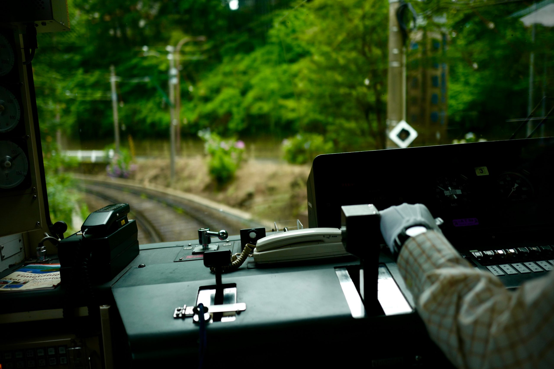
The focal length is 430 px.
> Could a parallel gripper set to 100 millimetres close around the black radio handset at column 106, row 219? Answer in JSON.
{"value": true}
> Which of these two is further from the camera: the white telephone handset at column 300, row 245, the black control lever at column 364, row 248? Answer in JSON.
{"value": "white telephone handset"}
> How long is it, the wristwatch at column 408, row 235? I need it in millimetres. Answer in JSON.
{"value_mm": 60}
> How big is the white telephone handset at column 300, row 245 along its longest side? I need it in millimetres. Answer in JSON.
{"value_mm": 207}
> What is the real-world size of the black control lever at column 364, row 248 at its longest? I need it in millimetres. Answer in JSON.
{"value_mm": 212}
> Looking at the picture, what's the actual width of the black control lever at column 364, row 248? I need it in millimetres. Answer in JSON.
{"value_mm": 73}
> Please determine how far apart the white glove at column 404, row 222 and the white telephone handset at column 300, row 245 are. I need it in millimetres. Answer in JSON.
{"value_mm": 320}
